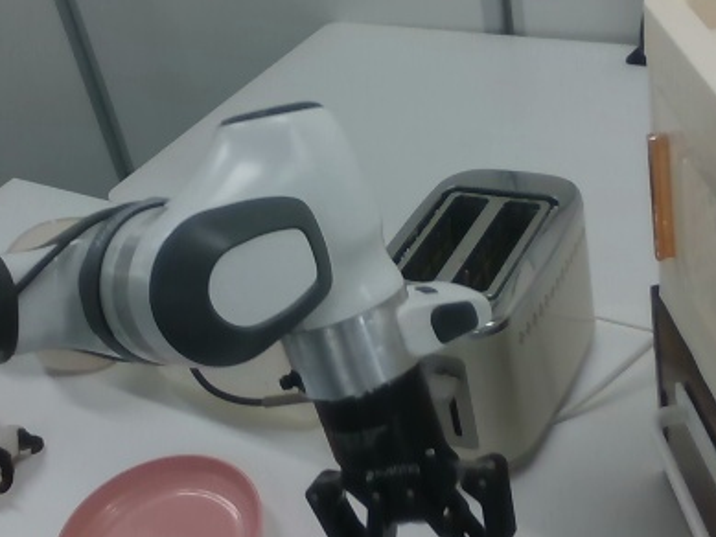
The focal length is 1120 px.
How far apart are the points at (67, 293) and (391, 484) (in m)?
0.243
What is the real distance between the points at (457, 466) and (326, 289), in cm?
15.4
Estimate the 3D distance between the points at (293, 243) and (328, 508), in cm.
22.5
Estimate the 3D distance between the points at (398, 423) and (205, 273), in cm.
17.5
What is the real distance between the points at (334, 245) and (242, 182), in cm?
6.8
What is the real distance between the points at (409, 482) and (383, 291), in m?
0.133
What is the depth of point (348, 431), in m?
0.696
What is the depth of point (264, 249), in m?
0.613
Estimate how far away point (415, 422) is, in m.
0.696
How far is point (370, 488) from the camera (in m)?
0.731
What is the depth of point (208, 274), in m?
0.597
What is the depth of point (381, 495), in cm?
72.6
